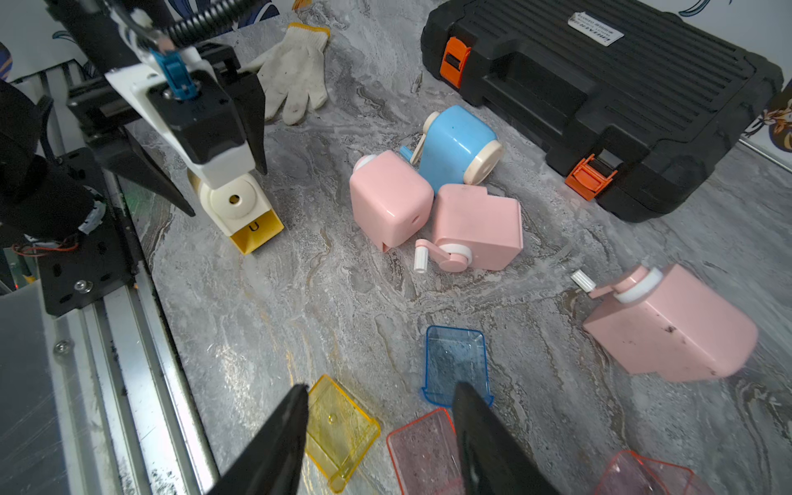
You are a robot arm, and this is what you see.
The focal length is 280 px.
what's the forward distance to the yellow tray seen at [342, 430] from the fingertips along the gripper's axis
Reply in plain English. -> Along the gripper's pointing direction, the yellow tray seen at [342, 430] lies ahead of the fingertips by 7.6cm.
How far to the side of the end effector does the yellow tray seen at [342, 430] lie? Reply in plain English. -> The lateral shift required before the jaws line up with the yellow tray seen at [342, 430] is 3.5cm to the left.
Along the gripper's forward direction, how far do the fingertips have left to the blue tray seen at [455, 346]? Reply in plain English. -> The forward offset of the blue tray seen at [455, 346] from the gripper's fingertips along the gripper's axis is 12.9cm.
Camera view: the blue tray seen at [455, 346] left or right of the gripper? Reply in plain English. -> To center on the blue tray seen at [455, 346], the arm must translate right.
In the image, to point at the yellow tray seen at [342, 430], up or down for the end effector? Reply in plain English. -> To face the yellow tray seen at [342, 430] head-on, the arm should shift in its camera frame down.
